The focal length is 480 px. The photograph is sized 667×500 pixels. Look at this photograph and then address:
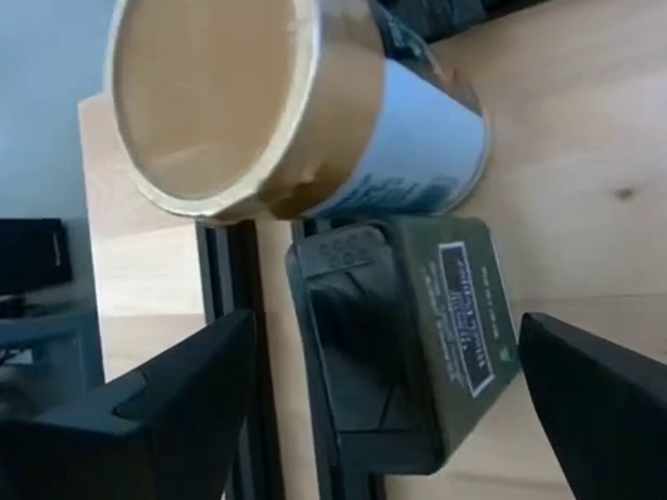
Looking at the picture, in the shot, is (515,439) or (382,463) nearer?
(382,463)

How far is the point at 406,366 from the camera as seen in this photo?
111 mm

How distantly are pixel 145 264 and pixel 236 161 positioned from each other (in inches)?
8.19

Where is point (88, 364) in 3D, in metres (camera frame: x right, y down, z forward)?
(-0.713, 0.334, 1.395)

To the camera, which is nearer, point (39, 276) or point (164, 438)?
point (164, 438)

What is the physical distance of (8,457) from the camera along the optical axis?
3.8 cm

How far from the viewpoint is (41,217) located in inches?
74.73

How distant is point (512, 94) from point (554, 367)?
0.112 meters

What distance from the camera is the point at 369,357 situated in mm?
115

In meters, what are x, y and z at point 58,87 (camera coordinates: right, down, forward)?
(-1.037, -0.614, 1.808)

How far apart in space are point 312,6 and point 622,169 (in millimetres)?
120

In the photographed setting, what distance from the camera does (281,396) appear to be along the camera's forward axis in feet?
0.751

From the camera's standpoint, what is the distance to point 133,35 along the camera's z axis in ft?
0.335

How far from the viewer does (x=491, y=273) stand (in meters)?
0.165

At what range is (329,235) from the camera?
0.381ft

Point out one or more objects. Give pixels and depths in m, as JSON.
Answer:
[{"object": "dark olive tin", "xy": [426, 344], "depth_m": 0.112}, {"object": "tan-lidded jar", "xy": [284, 112], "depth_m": 0.085}]

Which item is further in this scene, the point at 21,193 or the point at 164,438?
the point at 21,193

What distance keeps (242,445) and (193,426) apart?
166 mm
